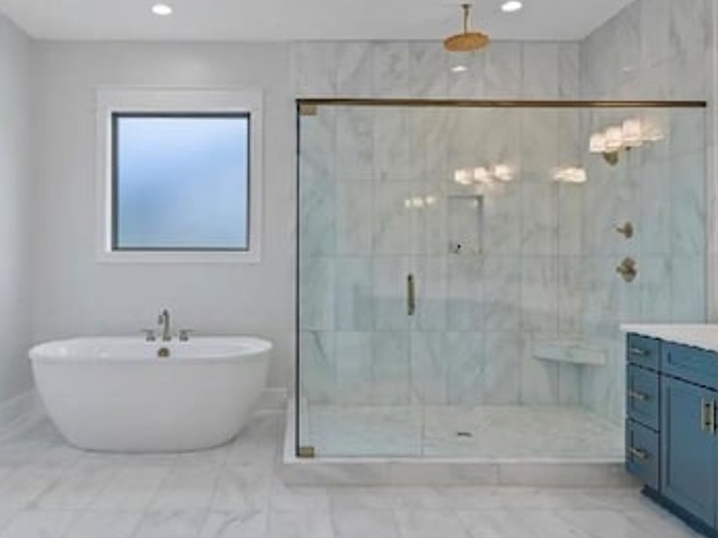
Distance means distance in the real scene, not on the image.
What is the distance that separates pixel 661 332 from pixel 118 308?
12.1 feet

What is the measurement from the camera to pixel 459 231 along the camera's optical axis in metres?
4.45

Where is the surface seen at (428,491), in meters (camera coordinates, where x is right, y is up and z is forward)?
(0.34, -1.12, 3.53)

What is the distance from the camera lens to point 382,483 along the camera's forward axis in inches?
142

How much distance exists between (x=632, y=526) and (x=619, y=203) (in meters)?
2.15

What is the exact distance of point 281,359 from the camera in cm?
521

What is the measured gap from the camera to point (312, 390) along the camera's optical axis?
4.06 metres

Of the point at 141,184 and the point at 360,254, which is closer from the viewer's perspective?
the point at 360,254

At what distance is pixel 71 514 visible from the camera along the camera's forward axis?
3.09 metres

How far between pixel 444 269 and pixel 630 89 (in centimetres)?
172

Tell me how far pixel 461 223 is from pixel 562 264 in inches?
31.1

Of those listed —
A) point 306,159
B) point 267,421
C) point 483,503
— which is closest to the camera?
point 483,503

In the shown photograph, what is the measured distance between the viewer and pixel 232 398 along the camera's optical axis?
418 centimetres

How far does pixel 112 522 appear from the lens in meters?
3.01

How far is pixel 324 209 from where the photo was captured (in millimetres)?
4140

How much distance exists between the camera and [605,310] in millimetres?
4581

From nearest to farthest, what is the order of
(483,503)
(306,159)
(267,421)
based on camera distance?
(483,503)
(306,159)
(267,421)

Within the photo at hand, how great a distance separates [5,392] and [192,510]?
218cm

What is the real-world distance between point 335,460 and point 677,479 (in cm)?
160

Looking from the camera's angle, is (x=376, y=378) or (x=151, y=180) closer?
(x=376, y=378)

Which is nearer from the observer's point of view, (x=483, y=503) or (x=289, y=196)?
(x=483, y=503)

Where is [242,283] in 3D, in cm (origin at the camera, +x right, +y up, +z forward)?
(-88, -11, 521)

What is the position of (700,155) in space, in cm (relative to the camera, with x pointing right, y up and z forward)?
(182, 61, 384)
